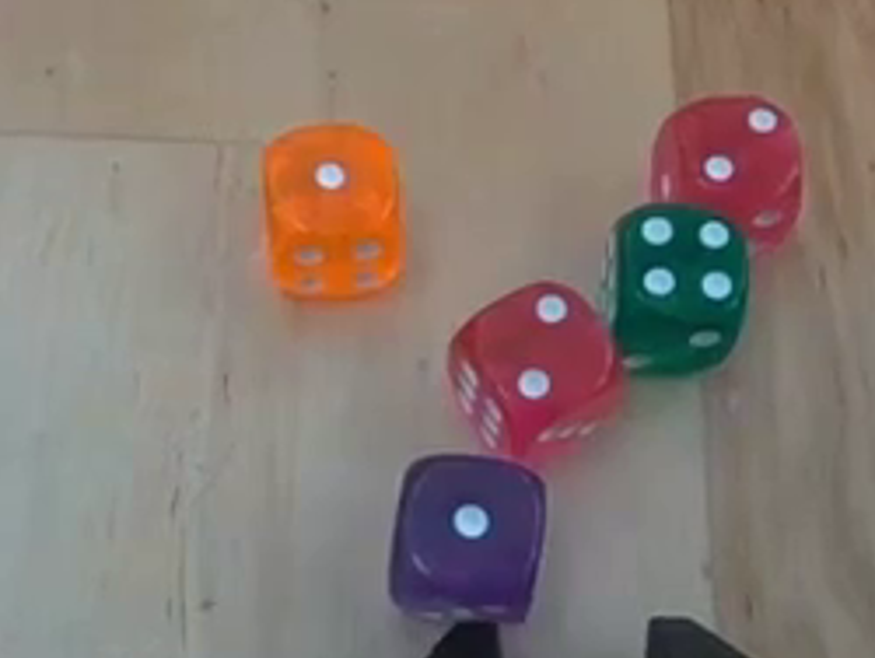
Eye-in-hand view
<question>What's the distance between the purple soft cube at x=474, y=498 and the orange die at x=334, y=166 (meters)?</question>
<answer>0.038 m</answer>
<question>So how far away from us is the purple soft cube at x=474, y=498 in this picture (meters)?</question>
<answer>0.105 m</answer>
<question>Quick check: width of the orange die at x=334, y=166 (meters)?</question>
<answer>0.013 m</answer>
